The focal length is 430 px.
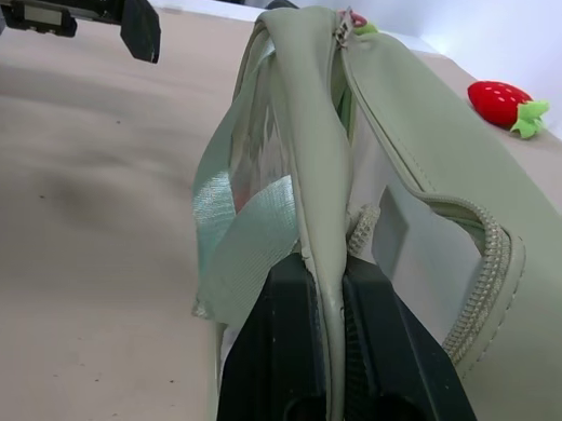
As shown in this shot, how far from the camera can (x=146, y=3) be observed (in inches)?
9.52

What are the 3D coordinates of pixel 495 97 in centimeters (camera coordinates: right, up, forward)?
(31.3, 16.5, 62.9)

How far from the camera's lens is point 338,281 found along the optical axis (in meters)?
0.079

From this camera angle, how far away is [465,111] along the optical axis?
13.2 centimetres

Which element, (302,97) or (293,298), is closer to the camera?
(293,298)

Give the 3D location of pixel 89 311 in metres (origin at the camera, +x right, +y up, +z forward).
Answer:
(-0.108, -0.057, 0.238)

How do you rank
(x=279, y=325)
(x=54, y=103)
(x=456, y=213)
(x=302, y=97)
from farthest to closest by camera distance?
1. (x=54, y=103)
2. (x=302, y=97)
3. (x=456, y=213)
4. (x=279, y=325)

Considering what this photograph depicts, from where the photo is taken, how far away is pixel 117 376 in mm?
213

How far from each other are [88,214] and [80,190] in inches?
1.05

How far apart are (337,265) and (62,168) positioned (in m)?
0.304

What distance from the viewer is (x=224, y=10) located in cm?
76.9

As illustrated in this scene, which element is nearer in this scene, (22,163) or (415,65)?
(415,65)

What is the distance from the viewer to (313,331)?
6.6 centimetres

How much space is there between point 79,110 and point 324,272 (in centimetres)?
38.3

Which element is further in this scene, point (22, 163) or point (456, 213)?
point (22, 163)

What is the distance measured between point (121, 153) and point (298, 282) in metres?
0.320

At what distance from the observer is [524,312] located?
0.266ft

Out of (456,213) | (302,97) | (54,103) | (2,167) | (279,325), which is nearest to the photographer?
(279,325)

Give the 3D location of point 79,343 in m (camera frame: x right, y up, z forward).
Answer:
(-0.106, -0.070, 0.222)

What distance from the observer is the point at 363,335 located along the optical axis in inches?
2.61

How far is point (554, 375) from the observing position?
0.273 ft

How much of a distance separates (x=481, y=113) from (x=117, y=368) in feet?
2.050

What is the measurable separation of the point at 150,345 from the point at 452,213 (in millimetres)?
188
